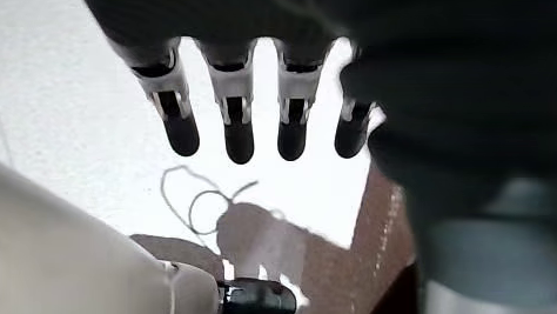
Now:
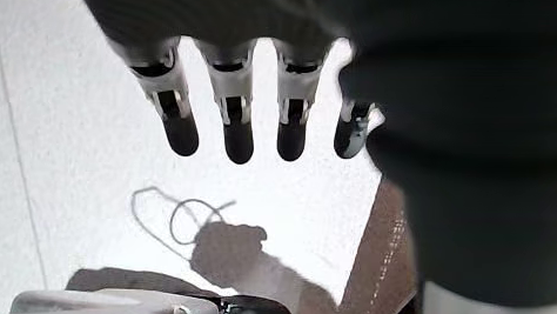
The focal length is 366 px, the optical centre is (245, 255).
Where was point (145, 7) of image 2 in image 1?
on the gripper
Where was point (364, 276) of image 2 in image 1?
[365, 248]
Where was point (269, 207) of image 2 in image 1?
[262, 187]
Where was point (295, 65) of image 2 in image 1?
on the gripper
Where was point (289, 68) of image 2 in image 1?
on the gripper
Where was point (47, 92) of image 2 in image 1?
[31, 93]
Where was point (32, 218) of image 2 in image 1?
hidden
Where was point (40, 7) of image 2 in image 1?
[15, 8]
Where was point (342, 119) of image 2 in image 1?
on the gripper
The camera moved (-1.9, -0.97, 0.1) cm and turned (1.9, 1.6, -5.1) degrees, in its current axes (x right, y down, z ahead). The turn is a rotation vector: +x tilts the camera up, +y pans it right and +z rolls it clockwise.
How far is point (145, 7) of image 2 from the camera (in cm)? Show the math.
Match in image 1: it moves with the camera, so can't triangulate
Depth by eye ~ 8.3 cm
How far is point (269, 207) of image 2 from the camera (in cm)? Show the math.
Match in image 1: (262, 187)
Lens distortion: small
With the camera's turn undone = (262, 187) rotated by (-1.9, -1.6, 5.1) degrees = (257, 201)
Shift in x = 257 - 269 = -12 px
Pixels from centre = 257 - 245 = 12 px
Depth = (focal length * move right - pixels from centre * move ahead) / shift = (366 * (-1.9) - 12 * 0.1) / (-12) = (-695.4 - 1.2) / (-12) = -696.6 / (-12) = 58.1 cm
